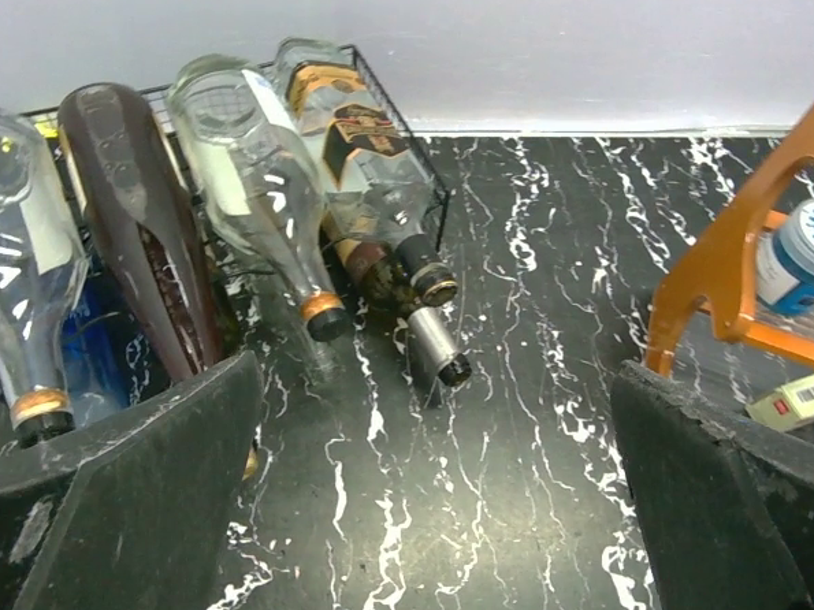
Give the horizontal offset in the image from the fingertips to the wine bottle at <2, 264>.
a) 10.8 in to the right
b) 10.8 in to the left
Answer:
b
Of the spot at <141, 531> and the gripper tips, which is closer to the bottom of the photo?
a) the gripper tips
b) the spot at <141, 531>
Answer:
b
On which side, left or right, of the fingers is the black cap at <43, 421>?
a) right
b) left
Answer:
b
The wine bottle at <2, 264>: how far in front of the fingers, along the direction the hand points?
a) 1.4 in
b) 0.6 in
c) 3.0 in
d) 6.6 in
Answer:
d
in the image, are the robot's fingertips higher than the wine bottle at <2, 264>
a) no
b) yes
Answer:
a
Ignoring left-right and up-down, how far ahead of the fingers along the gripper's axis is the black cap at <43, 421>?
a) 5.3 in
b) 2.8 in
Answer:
b
